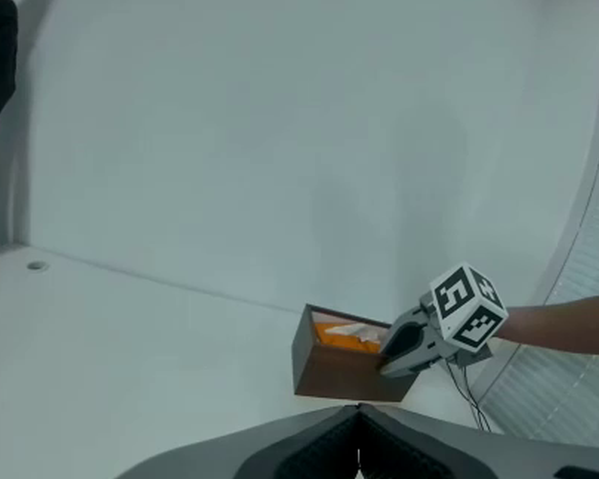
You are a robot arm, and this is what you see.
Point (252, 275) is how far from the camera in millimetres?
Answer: 529 mm
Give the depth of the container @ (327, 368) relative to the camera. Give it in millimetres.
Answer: 298 mm
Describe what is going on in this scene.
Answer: A person's arm reaches in from the right, with a grey hand-held gripper that carries a white cube with black-and-white markers. The gripper is at a brown box with orange and white contents, which sits on a white surface in front of a pale wall. Part of another gripper shows along the bottom edge.
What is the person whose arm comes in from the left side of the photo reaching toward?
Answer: The arm actually comes in from the right side, and it reaches toward the box with a grey gripper.
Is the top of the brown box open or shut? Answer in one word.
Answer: Open
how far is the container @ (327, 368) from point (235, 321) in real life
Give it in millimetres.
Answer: 255 mm
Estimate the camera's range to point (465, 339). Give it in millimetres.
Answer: 187 mm
